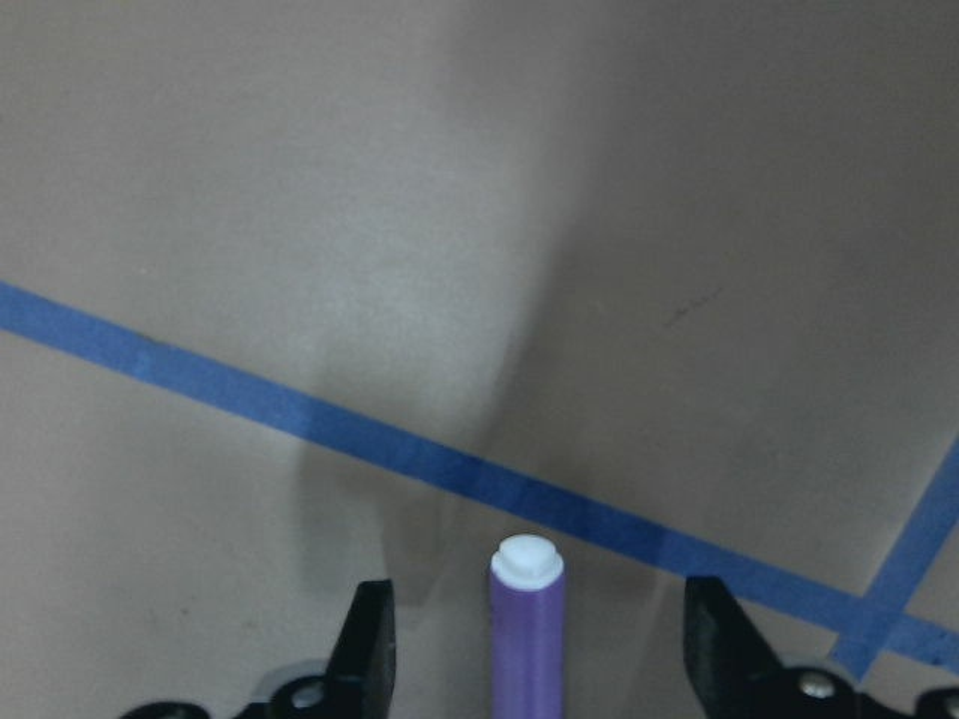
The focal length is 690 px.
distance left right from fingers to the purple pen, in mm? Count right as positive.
-3
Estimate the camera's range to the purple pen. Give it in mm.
146
